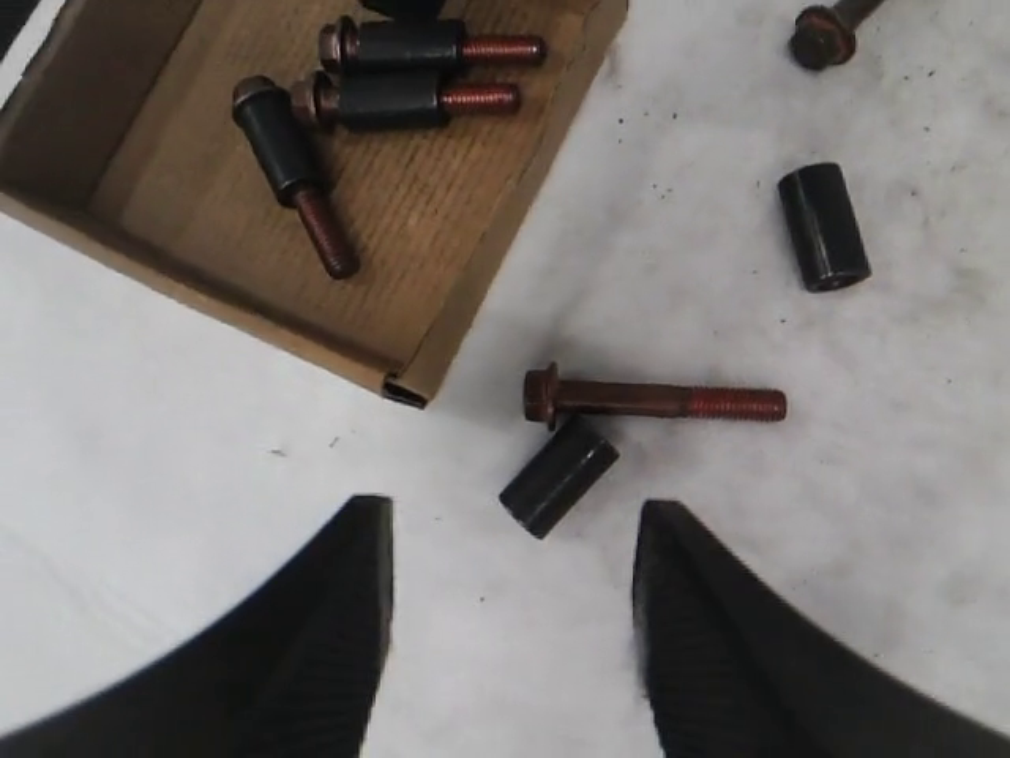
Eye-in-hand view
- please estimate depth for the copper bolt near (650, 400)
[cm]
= 22.6
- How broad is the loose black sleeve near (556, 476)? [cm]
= 1.7
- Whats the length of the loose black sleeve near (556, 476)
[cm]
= 3.4
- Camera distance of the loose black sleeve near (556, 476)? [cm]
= 22.0
